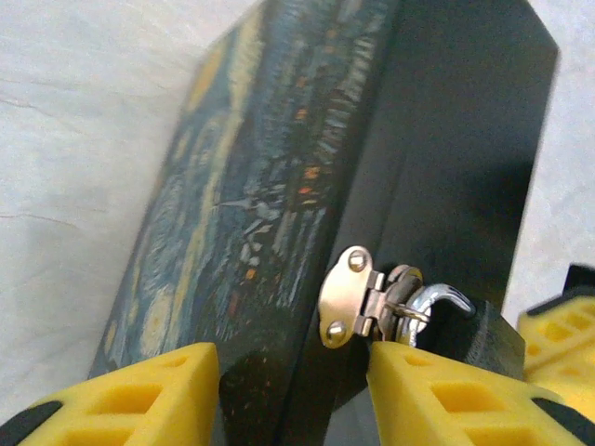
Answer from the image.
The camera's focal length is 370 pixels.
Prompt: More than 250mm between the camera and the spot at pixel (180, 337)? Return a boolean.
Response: false

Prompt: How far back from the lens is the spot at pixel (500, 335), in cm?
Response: 10.1

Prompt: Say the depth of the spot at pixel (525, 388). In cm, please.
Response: 6.6

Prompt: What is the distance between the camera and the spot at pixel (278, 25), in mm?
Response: 148

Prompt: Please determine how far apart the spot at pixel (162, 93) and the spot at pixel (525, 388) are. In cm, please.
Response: 23.5

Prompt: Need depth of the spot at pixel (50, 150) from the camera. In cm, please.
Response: 20.2

